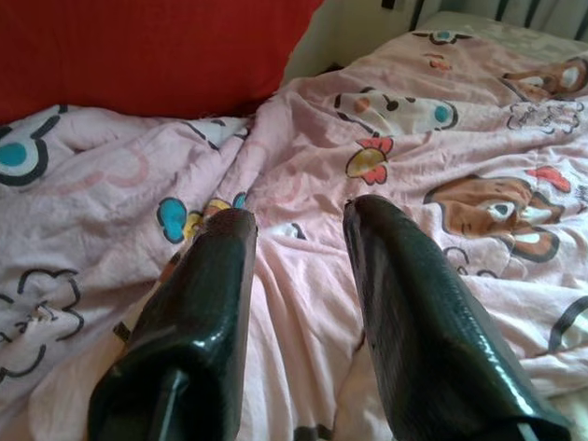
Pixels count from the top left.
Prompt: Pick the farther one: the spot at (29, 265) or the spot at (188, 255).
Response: the spot at (29, 265)

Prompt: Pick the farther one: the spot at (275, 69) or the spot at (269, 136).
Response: the spot at (275, 69)

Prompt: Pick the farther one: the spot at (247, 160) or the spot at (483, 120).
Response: the spot at (483, 120)

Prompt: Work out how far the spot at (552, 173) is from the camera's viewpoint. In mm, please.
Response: 595 millimeters

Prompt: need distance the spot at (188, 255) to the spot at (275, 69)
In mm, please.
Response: 640 millimeters

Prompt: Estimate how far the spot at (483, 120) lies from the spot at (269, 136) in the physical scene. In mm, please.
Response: 398 millimeters

